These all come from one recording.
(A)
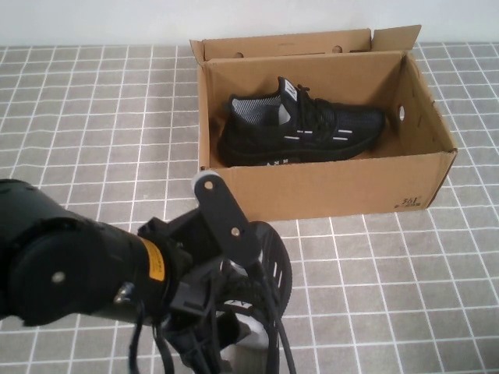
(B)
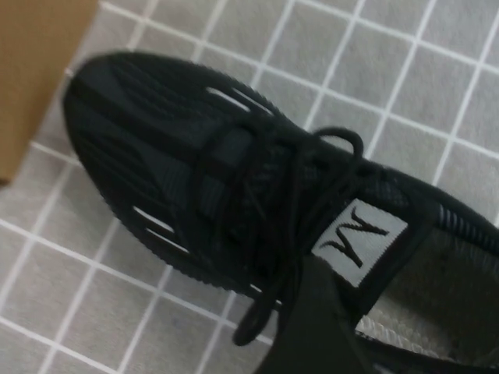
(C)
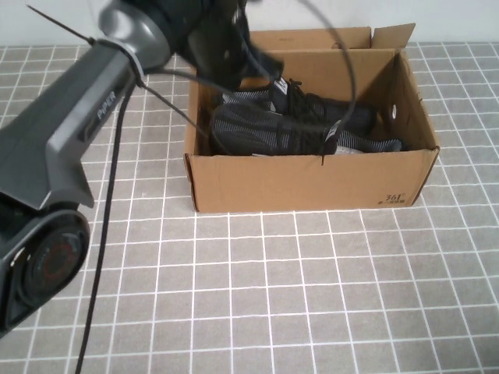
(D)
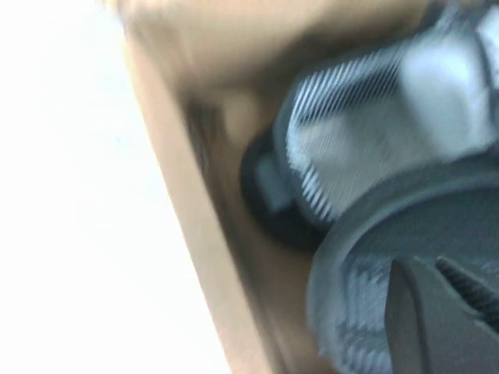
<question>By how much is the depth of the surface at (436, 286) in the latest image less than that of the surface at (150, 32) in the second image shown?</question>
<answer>17.9 centimeters</answer>
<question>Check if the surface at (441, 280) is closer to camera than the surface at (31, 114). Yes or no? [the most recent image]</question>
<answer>yes</answer>
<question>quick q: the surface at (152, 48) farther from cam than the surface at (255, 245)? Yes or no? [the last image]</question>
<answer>no</answer>
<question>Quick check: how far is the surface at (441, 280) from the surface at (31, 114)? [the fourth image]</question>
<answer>about 28.9 centimeters</answer>
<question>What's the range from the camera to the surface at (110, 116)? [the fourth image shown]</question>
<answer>about 30.4 centimeters</answer>
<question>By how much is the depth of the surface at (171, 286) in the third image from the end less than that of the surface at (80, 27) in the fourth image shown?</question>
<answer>6.4 centimeters</answer>
